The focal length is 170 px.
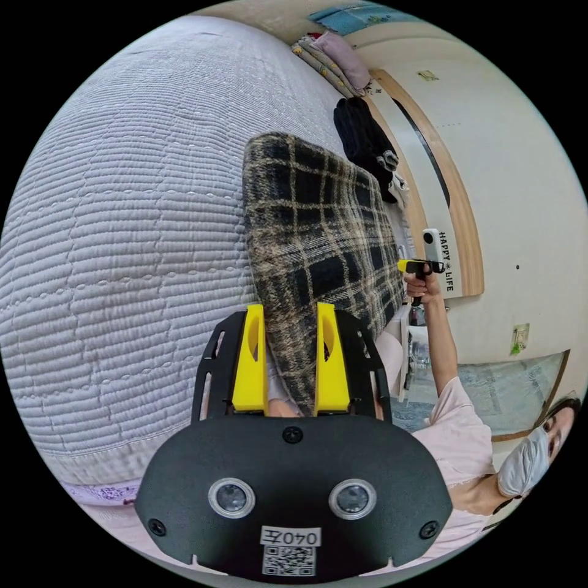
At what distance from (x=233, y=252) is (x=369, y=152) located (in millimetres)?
666

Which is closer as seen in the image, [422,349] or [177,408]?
[177,408]

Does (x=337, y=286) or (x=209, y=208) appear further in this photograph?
(x=337, y=286)

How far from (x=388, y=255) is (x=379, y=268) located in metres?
0.060

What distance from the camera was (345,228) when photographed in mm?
210

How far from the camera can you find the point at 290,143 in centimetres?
12.3

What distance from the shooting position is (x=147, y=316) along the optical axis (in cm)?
10.6

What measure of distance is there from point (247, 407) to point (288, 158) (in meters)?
0.188

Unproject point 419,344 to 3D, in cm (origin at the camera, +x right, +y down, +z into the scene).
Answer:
(75.6, 28.2, 88.7)

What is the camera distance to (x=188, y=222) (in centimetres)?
13.0

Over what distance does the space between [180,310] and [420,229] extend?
52.52 inches

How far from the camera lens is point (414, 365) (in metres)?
0.958

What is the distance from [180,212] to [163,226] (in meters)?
0.021

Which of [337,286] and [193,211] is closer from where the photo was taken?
[193,211]

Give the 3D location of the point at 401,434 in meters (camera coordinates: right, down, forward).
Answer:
(0.036, 0.047, 0.042)

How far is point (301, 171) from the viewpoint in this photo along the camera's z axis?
144mm

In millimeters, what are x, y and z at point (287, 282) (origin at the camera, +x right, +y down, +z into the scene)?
(-9, -15, 158)

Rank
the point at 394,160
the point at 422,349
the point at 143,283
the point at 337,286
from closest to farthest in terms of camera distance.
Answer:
the point at 143,283
the point at 337,286
the point at 394,160
the point at 422,349

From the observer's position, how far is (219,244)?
15.5cm

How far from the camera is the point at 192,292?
5.40 inches

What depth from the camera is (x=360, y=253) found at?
22.6 cm

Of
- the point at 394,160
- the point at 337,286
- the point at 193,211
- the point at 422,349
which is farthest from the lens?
the point at 422,349

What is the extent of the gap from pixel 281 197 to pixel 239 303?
0.112 meters
